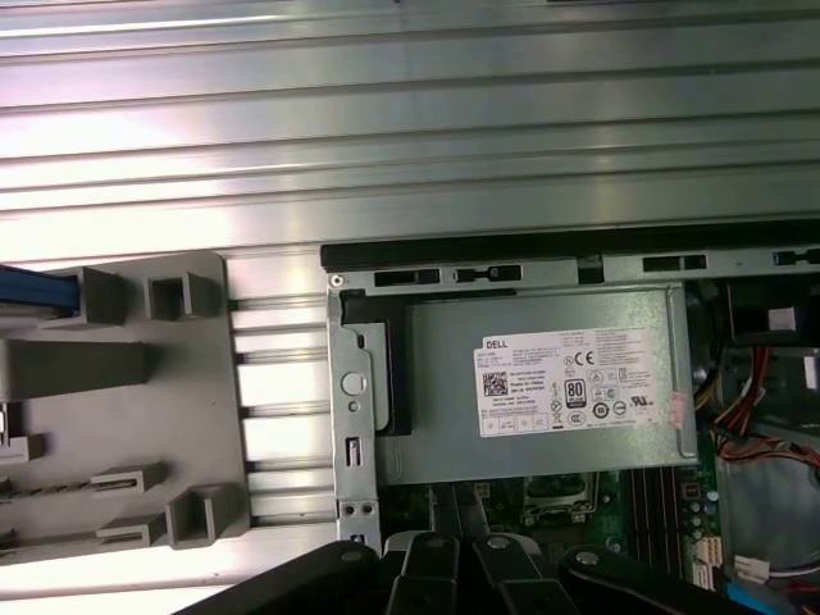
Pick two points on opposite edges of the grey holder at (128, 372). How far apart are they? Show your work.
Real size ≈ 2.9 cm
Opposite edges: (84, 341), (84, 391)
Size in the image = 391 − 341 = 50 px
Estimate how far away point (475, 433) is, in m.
0.216
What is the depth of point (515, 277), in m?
0.210
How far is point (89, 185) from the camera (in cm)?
37.9
